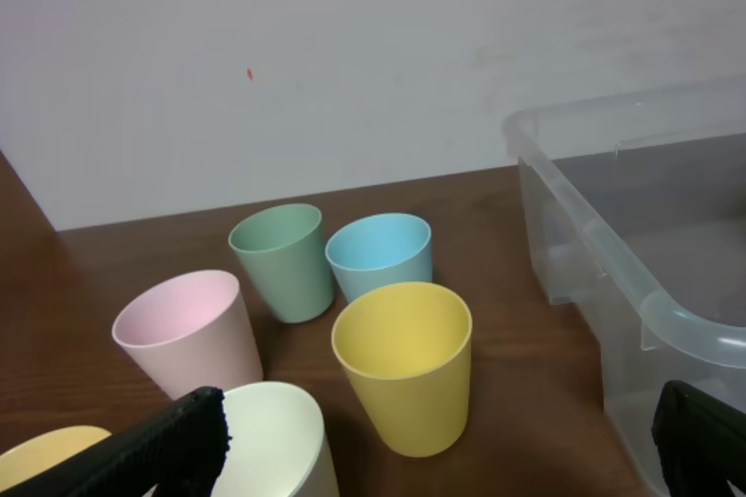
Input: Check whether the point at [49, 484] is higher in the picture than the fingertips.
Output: no
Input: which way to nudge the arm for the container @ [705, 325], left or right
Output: right
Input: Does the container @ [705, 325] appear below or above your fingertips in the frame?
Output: above
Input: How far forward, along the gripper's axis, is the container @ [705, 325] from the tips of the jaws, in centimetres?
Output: 5.3
